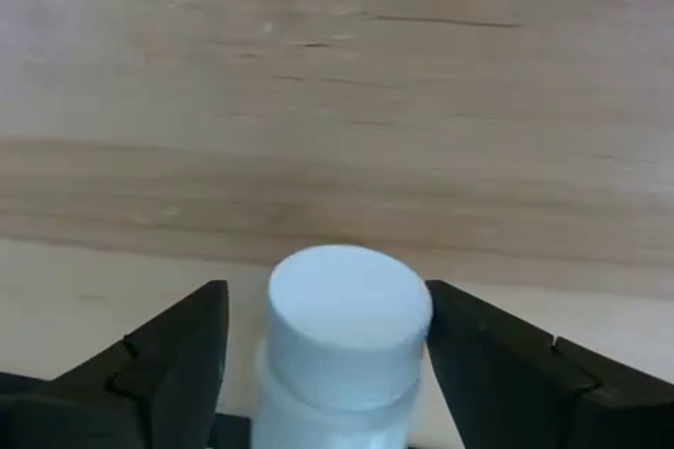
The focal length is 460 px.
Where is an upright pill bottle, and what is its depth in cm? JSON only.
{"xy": [347, 314], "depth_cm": 9.3}
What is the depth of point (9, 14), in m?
0.106
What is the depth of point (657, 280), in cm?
10.7
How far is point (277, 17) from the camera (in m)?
0.095
